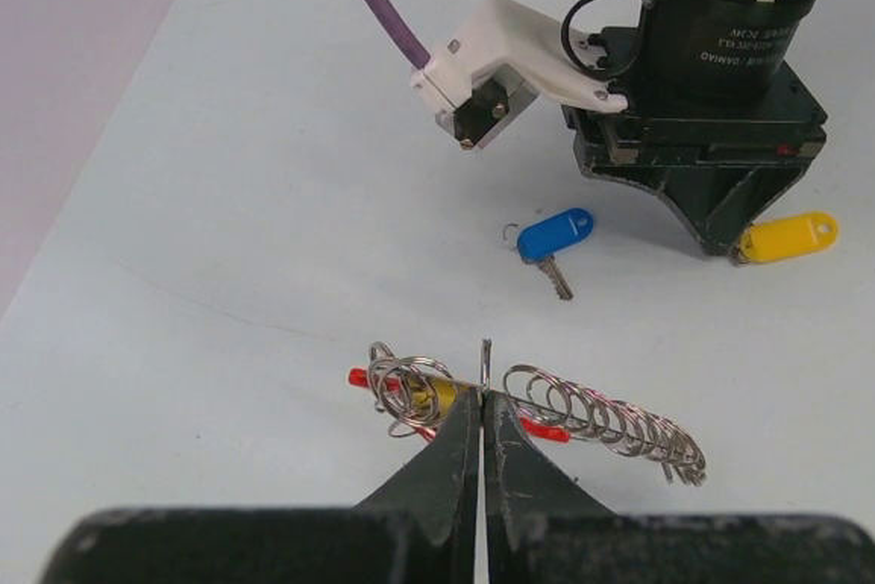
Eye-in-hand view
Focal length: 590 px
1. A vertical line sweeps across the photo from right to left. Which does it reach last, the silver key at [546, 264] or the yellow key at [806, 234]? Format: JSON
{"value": "the silver key"}
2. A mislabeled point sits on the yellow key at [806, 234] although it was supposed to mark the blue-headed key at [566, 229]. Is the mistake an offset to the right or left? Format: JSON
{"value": "right"}
